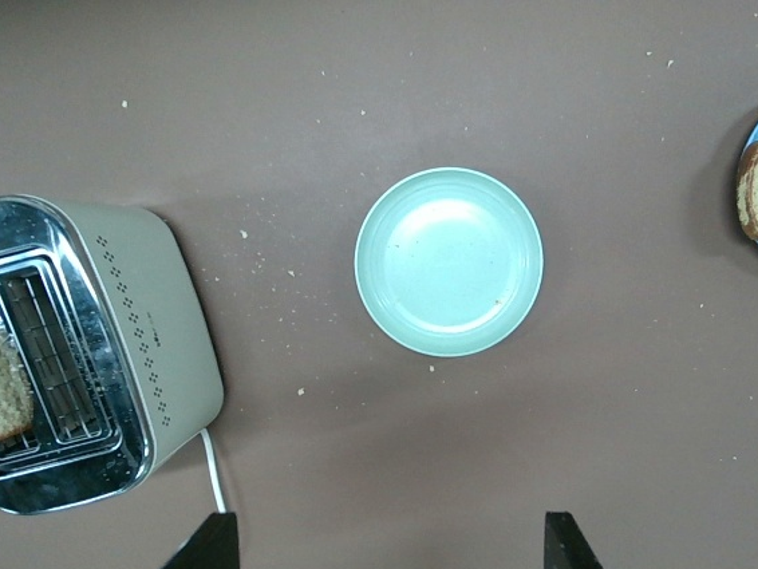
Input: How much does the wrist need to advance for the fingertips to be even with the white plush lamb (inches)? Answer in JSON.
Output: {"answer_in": null}
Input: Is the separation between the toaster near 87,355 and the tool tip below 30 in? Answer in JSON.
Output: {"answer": true}
